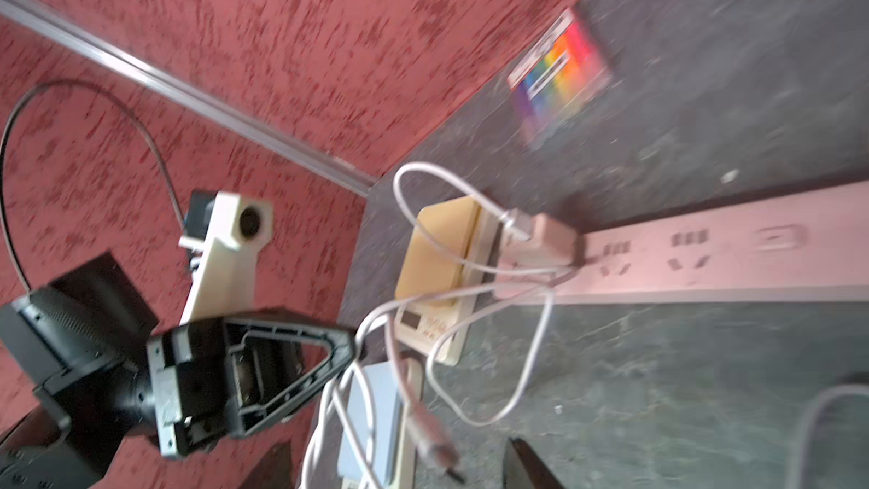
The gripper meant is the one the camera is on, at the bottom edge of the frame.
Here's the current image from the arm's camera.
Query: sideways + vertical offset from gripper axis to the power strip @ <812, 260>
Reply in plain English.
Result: You point straight at the power strip @ <812, 260> after moving 18.6 cm to the right and 1.3 cm up.
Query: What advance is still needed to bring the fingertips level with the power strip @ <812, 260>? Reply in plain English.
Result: Projected onto the approach axis, the distance from the fingertips to the power strip @ <812, 260> comes to 8.4 cm.
